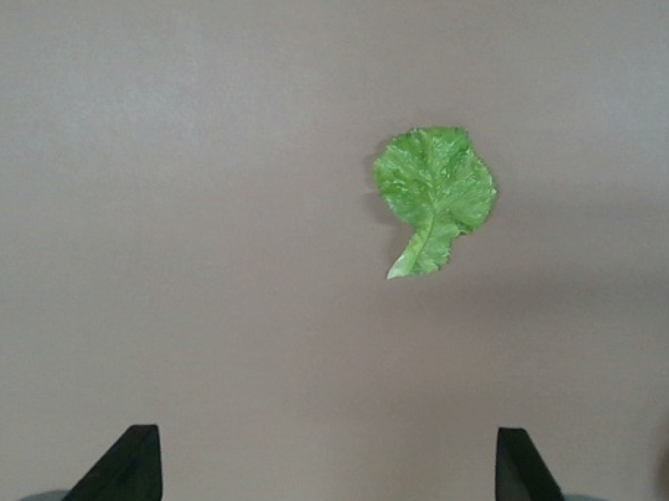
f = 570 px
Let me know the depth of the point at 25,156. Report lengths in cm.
That's 61.0 cm.
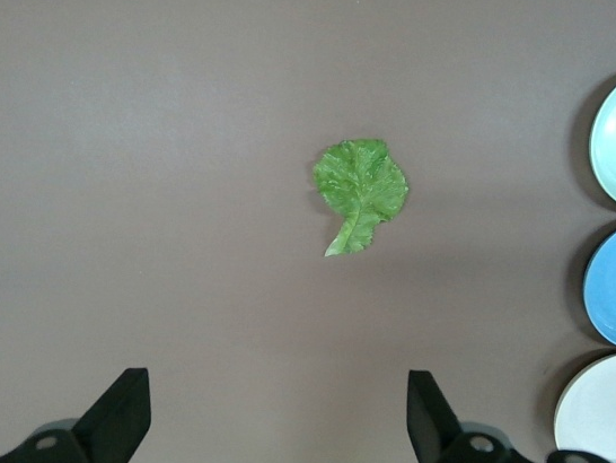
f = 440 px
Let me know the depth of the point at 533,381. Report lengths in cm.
That's 65.9 cm.
